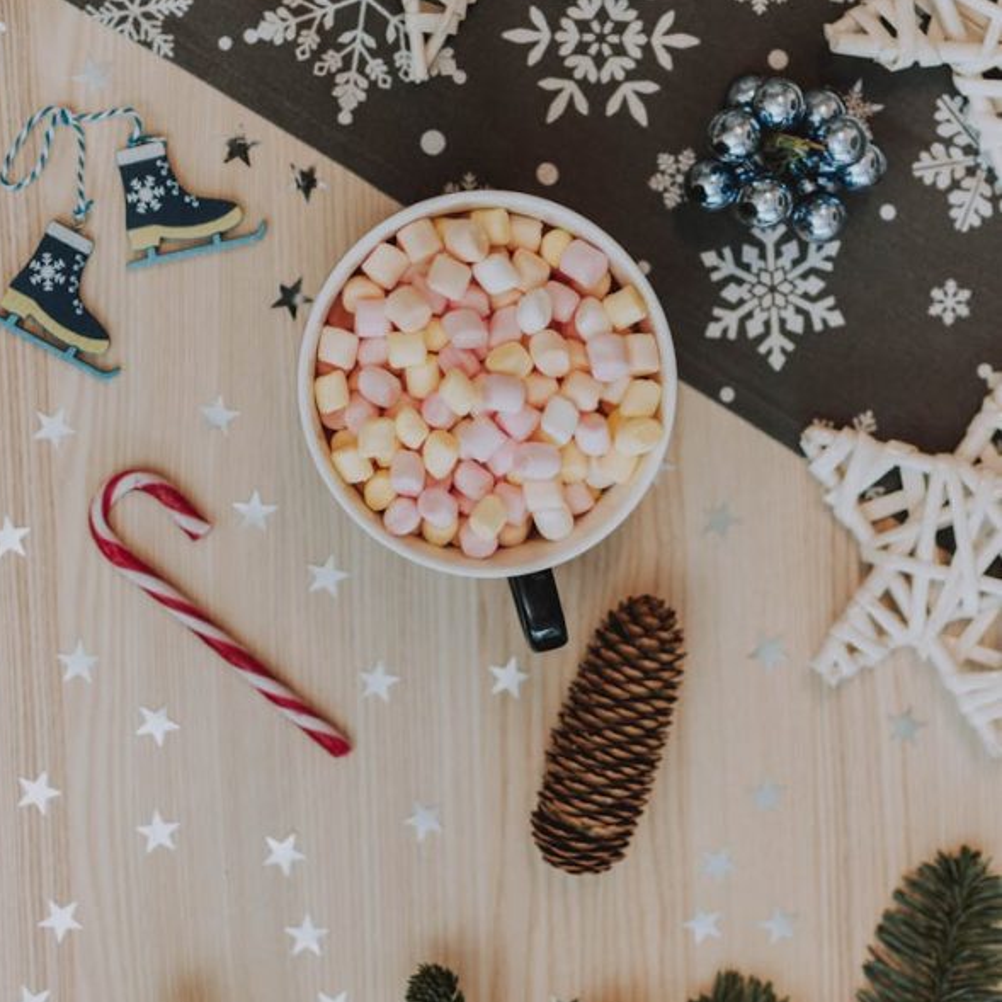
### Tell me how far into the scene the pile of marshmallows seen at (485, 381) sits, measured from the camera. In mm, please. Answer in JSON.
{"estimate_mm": 571}

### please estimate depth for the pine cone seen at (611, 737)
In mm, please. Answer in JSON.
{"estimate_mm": 600}

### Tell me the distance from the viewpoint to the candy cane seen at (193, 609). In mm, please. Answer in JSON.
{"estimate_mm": 608}

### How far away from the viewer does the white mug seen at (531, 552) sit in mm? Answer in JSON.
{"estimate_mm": 577}

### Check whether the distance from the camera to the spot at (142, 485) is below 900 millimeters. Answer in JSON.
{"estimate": true}

